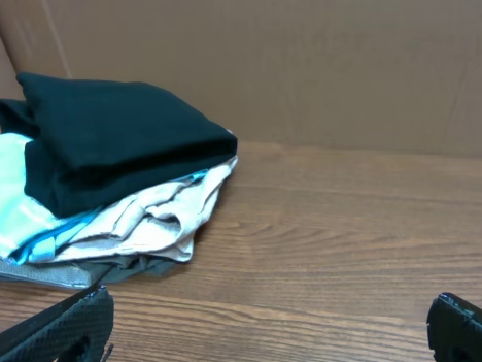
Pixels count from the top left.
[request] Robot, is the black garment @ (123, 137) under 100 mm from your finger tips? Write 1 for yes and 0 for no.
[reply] 0
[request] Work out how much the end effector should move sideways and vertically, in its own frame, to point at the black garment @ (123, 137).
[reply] left 151 mm, down 30 mm
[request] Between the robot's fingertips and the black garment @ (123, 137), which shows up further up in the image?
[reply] the black garment @ (123, 137)
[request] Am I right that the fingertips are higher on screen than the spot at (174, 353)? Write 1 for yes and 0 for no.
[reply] 1
